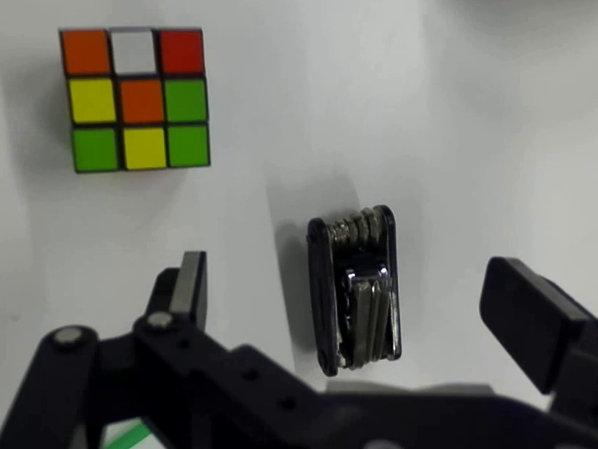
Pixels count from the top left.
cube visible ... Y
